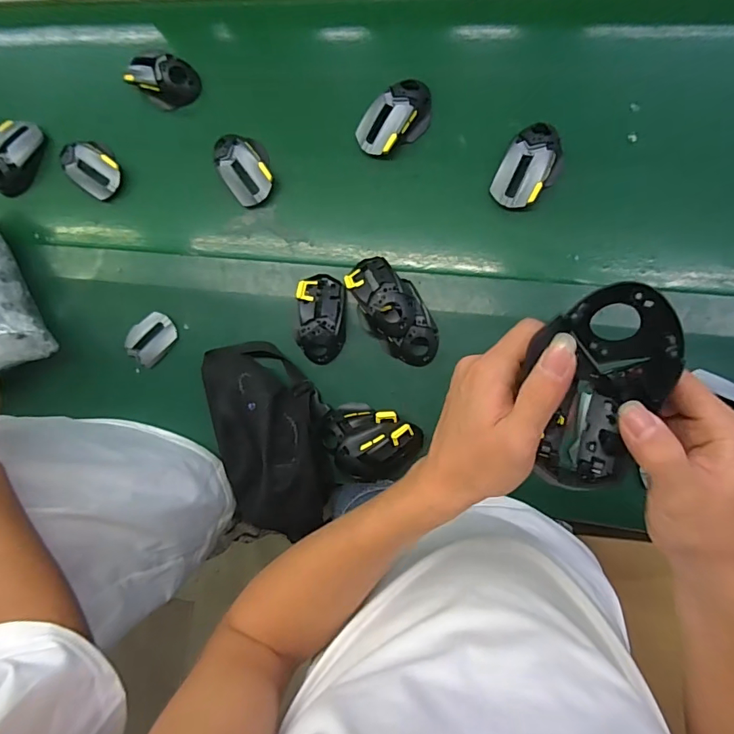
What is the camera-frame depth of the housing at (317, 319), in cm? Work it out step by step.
Edge pixels: (320, 274), (320, 365)
Real size across the line of sight ~ 12.6 cm
Size in pixels = 365 - 274 = 91 px
Focal length ~ 460 px
Distance from the camera = focal length * real size / size in pixels = 460 * 12.6 / 91 = 63.7 cm
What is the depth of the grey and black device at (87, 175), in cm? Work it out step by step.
Edge pixels: (64, 146), (118, 191)
Real size across the line of sight ~ 10.7 cm
Size in pixels = sqrt((118 - 64)**2 + (191 - 146)**2) = 70 px
Distance from the camera = focal length * real size / size in pixels = 460 * 10.7 / 70 = 70.3 cm
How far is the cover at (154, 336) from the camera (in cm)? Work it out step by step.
Edge pixels: (168, 316), (132, 357)
Real size across the line of sight ~ 8.1 cm
Size in pixels = sqrt((168 - 132)**2 + (357 - 316)**2) = 55 px
Distance from the camera = focal length * real size / size in pixels = 460 * 8.1 / 55 = 67.7 cm
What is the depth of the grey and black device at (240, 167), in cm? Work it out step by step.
Edge pixels: (221, 137), (266, 201)
Real size across the line of sight ~ 11.2 cm
Size in pixels = sqrt((266 - 221)**2 + (201 - 137)**2) = 78 px
Distance from the camera = focal length * real size / size in pixels = 460 * 11.2 / 78 = 66.1 cm
